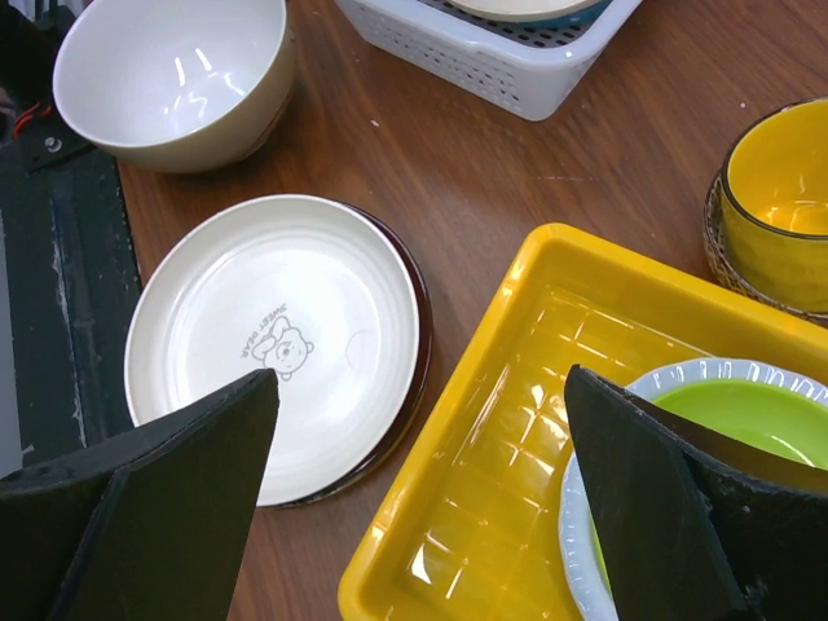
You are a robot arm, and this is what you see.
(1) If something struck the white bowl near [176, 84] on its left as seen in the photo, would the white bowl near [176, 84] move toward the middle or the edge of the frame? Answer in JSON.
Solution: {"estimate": "the middle"}
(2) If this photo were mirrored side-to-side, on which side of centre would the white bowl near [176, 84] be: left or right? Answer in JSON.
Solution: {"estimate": "right"}
